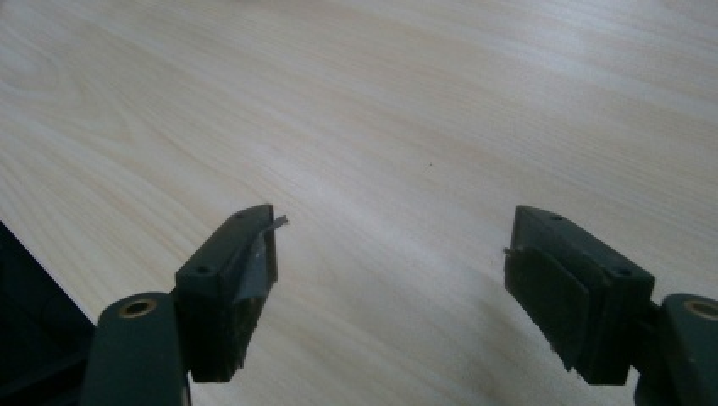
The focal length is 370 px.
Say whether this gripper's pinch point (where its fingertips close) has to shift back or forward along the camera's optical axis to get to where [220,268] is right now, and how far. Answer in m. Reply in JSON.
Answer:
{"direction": "back", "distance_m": 0.046}

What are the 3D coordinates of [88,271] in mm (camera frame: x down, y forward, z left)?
(28, 150, 111)

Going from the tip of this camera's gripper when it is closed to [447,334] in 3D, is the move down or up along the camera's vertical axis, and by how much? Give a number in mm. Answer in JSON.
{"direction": "down", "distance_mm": 36}

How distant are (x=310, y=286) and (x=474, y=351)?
5.9cm

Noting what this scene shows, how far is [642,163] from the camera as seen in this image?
0.443ft

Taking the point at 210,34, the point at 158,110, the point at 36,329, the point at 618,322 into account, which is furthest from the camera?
the point at 210,34

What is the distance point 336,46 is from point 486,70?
77 mm

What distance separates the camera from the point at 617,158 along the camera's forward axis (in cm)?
13.7

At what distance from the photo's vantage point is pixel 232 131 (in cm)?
17.5

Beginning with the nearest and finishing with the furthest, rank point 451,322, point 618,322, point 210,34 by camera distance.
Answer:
point 618,322 < point 451,322 < point 210,34

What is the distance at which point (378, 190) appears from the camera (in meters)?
0.147

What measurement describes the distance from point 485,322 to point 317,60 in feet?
0.482

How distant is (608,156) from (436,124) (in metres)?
0.067

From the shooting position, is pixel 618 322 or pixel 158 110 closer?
pixel 618 322

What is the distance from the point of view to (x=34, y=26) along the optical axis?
0.827 feet

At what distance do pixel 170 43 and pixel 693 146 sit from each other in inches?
10.26

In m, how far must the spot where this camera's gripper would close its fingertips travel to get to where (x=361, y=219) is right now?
0.031

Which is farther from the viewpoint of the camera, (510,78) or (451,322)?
(510,78)

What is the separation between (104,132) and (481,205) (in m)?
0.189

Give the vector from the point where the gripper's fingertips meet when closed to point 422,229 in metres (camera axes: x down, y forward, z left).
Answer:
(0.003, 0.024, -0.015)

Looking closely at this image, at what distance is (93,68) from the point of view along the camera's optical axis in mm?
218

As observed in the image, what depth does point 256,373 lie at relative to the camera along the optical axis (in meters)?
0.121

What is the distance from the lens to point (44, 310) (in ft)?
0.481

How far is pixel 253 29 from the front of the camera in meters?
0.211

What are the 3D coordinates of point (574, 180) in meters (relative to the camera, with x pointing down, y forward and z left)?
(-0.008, 0.136, -0.080)

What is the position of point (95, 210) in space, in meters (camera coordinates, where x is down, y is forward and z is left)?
(0.004, 0.165, 0.119)

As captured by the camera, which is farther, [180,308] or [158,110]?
[158,110]
